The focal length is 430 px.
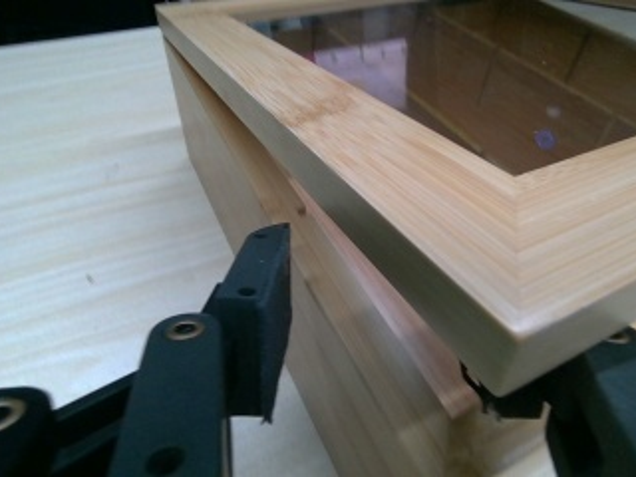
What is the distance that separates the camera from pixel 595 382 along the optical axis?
0.058 meters

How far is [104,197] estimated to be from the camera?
24.3cm

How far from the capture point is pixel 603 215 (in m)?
0.069

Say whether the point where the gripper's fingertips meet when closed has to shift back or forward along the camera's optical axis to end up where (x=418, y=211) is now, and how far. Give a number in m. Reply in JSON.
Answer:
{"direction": "back", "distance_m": 0.043}

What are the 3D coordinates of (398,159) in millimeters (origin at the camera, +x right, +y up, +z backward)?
(16, 15, -83)

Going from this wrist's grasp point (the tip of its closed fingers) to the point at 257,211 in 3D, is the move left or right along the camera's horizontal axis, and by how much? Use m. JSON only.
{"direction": "left", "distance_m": 0.032}

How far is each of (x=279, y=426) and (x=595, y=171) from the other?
13.0 cm

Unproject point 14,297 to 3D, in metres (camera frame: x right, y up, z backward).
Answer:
(-0.135, -0.026, -0.195)

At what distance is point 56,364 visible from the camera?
173 millimetres

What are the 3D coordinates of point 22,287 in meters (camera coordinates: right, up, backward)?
(-0.134, -0.022, -0.199)

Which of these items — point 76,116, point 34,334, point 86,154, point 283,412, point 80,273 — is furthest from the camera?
point 76,116

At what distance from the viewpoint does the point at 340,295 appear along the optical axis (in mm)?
94

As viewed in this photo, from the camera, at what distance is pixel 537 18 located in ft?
0.850

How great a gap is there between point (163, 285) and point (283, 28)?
144 mm

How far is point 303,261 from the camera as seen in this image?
0.101 m

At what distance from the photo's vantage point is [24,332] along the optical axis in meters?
0.182

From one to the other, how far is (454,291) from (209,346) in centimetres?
3.7

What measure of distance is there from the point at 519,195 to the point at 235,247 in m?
0.148

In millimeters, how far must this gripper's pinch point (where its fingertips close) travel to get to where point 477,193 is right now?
45

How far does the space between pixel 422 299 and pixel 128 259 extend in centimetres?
18.0

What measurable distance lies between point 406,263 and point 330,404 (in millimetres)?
60

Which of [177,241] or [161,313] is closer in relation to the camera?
[161,313]

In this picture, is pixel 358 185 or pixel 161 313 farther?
pixel 161 313

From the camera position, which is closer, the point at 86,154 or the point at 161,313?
the point at 161,313

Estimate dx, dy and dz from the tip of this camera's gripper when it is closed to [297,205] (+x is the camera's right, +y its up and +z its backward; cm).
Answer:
(-1.9, 1.6, -0.4)

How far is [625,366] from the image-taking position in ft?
0.197

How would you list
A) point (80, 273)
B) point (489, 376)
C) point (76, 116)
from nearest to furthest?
point (489, 376) < point (80, 273) < point (76, 116)
